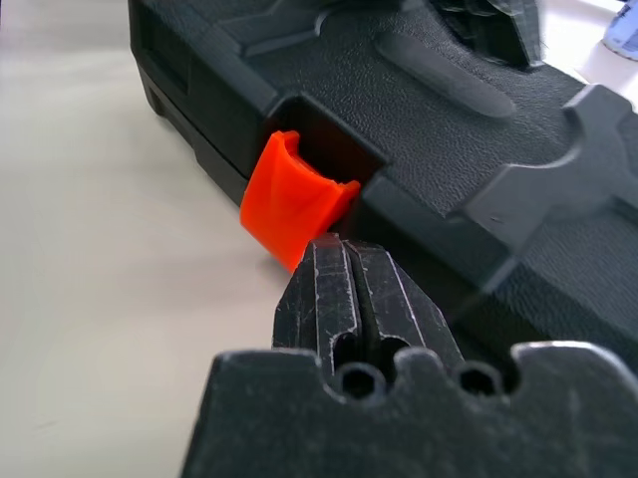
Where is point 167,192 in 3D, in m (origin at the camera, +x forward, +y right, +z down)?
(0.152, -0.056, -0.016)

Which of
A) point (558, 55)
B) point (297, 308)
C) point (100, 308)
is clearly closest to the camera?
point (297, 308)

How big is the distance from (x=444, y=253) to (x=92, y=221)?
4.70 inches

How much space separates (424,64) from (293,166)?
6.4 cm

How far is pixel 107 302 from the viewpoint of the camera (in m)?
0.123

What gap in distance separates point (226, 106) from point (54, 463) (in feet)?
0.341

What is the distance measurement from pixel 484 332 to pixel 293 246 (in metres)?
0.055

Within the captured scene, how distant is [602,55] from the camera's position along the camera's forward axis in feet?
1.092

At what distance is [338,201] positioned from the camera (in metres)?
0.099

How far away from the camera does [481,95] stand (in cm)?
12.7

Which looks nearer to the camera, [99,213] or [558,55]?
[99,213]

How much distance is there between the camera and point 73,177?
5.85 inches

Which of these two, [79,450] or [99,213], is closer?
[79,450]

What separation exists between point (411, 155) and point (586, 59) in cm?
32.2

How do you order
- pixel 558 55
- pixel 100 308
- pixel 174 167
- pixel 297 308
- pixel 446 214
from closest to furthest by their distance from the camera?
pixel 297 308
pixel 446 214
pixel 100 308
pixel 174 167
pixel 558 55

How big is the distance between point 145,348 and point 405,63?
0.398 ft

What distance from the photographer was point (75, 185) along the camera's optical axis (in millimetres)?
147

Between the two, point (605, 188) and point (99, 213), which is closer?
point (605, 188)

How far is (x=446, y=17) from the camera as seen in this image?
0.151 m

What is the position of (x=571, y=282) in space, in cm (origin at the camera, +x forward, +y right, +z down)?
(8.8, 5.8, 1.1)

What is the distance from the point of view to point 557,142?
0.116m

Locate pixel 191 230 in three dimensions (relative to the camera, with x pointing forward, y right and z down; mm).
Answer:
(144, -44, -1)

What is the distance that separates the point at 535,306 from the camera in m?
0.085
